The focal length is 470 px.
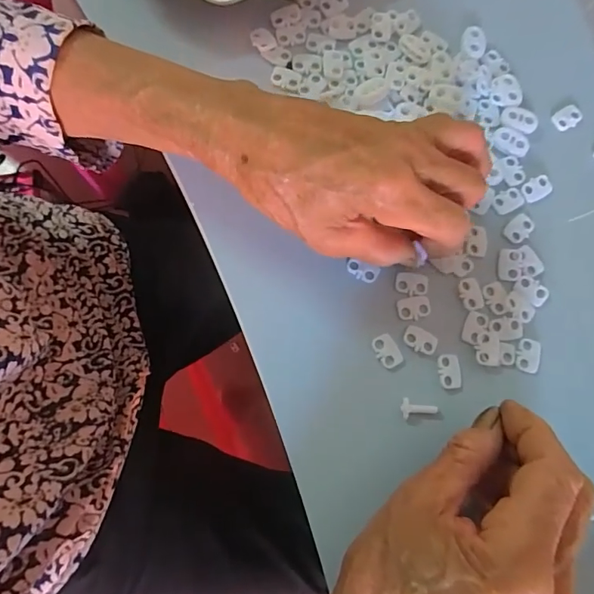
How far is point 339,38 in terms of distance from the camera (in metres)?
0.291

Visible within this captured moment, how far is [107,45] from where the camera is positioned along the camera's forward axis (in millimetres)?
244

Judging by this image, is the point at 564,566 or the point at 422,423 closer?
the point at 564,566

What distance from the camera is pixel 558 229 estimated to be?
0.900 ft

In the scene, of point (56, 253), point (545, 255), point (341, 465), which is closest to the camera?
point (341, 465)

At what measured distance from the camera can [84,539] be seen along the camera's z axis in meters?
0.342

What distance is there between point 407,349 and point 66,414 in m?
0.226

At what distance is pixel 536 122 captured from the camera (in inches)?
11.20

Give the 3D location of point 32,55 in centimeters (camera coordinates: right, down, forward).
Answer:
(-13.0, -11.9, 23.1)

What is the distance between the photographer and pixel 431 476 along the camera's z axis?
208 millimetres

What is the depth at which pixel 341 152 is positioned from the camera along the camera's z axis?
0.199 meters

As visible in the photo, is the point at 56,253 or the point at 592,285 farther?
the point at 56,253

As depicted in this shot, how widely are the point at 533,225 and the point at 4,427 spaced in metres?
0.327

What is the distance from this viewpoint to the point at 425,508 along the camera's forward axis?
0.644 feet

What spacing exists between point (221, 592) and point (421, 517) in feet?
0.938

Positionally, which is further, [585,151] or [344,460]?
[585,151]

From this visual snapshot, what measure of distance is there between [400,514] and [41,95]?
10.36 inches

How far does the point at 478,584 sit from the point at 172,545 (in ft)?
0.985

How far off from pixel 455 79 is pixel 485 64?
0.025 m

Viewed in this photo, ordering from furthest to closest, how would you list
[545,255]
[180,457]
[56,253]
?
1. [180,457]
2. [56,253]
3. [545,255]

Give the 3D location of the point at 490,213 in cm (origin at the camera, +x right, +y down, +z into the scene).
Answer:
(11.3, -4.9, 27.5)

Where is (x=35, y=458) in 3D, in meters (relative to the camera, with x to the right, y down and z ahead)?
(-0.158, 0.097, 0.284)

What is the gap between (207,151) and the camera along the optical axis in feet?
0.712
